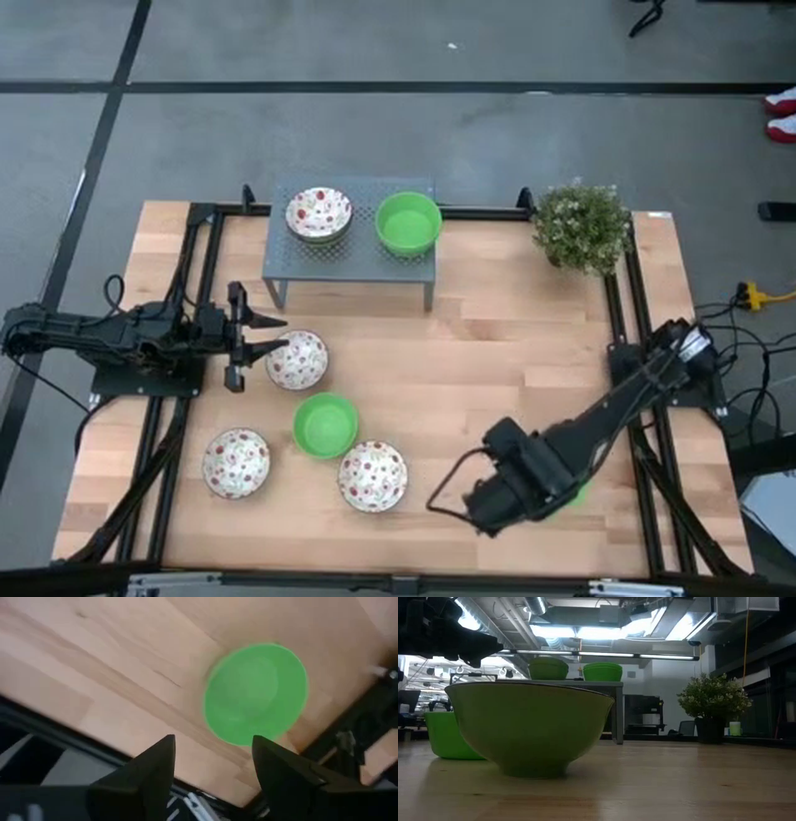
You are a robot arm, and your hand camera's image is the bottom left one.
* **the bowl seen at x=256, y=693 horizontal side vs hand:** right
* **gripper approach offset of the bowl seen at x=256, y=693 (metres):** 0.152
